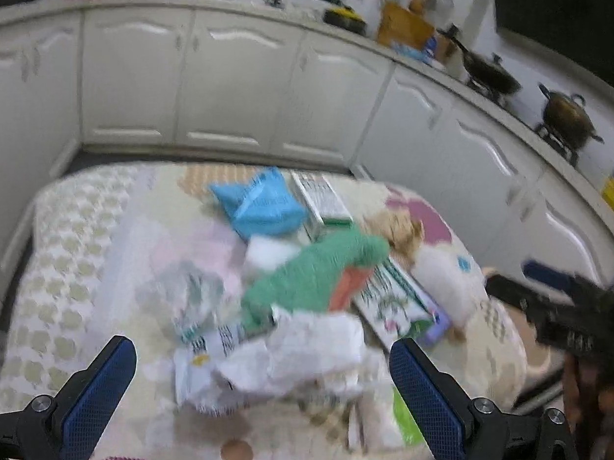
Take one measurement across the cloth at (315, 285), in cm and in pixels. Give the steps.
True span ~ 4.7 cm
Edges: (296, 256), (329, 306)
Span in pixels = sqrt((329 - 296)**2 + (306 - 256)**2) = 60 px
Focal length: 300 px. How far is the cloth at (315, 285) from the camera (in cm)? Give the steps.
Distance from the camera = focal length * true span / span in pixels = 300 * 4.7 / 60 = 23.5 cm
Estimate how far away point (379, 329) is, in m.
0.24
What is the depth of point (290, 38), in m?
1.00
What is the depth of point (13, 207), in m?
0.64
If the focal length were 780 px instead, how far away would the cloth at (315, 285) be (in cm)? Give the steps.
Distance from the camera = focal length * true span / span in pixels = 780 * 4.7 / 60 = 61.1 cm
